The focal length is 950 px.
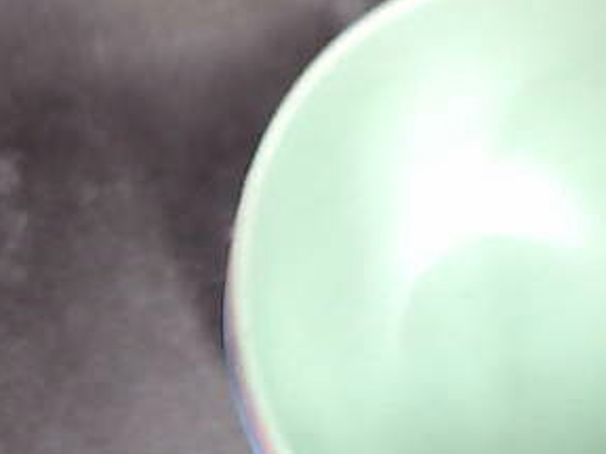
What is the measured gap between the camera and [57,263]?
0.294m

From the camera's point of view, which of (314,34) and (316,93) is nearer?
(316,93)

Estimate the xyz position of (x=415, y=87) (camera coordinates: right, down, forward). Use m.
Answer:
(0.028, -0.035, 0.240)

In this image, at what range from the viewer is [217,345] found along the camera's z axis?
29.3cm

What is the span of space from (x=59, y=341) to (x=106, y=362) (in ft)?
0.048

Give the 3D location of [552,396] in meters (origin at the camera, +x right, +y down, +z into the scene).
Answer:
(0.076, 0.052, 0.283)

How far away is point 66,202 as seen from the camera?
0.300m

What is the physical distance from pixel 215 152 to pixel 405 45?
0.328ft

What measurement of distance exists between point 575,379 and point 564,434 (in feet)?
0.058

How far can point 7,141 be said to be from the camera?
30.3 cm

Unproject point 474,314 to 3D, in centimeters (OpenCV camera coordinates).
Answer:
(5.3, 2.7, 29.1)

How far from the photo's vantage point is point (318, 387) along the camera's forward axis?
241mm

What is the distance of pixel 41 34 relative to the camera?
31.4 centimetres

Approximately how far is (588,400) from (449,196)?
7.5 cm

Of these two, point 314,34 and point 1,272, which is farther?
point 314,34

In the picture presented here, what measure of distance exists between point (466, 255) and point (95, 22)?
0.138 meters

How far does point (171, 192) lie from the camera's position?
0.305m

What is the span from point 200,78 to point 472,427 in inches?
5.54

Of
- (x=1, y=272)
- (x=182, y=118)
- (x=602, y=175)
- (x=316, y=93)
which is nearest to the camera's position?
(x=316, y=93)

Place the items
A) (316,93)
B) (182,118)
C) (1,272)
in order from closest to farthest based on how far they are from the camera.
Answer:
1. (316,93)
2. (1,272)
3. (182,118)

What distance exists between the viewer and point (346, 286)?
0.860 ft

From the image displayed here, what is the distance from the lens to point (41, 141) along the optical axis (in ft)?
0.999

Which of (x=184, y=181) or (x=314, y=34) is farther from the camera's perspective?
(x=314, y=34)
